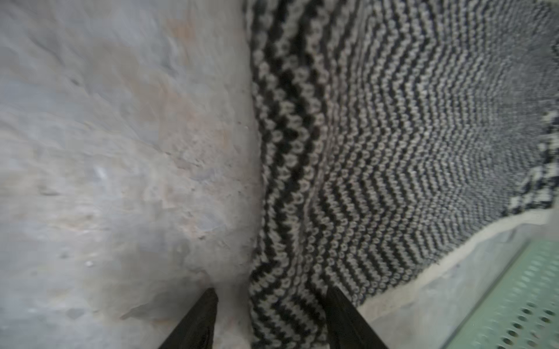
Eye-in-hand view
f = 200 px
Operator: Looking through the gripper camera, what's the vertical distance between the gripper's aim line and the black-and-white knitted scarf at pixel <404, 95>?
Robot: Offset is 3.1 in up.
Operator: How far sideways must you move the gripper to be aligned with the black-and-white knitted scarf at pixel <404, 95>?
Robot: Estimate: 2.8 in right.
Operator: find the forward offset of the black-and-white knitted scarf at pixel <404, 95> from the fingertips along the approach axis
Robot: Approximately 2.1 in.
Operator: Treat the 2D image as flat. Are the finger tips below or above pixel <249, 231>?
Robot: In the 2D image, the finger tips are below pixel <249, 231>.
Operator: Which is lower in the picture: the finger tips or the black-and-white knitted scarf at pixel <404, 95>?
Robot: The finger tips are lower in the picture.
